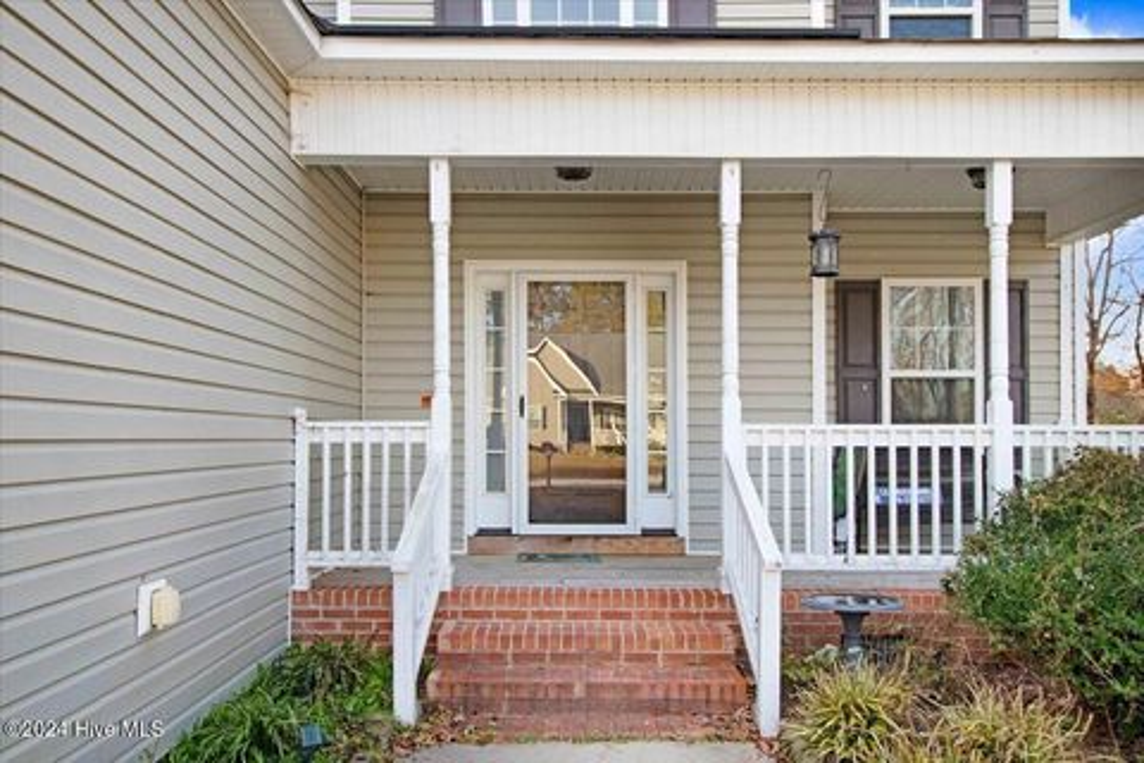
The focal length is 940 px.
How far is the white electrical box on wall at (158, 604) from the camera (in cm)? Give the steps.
Opposite edges: (158, 579), (158, 631)
Actual size ≈ 19.0 cm
Size in pixels = 631 - 579 = 52 px
Distance = focal length · actual size / size in pixels = 940 · 19.0 / 52 = 343.5 cm
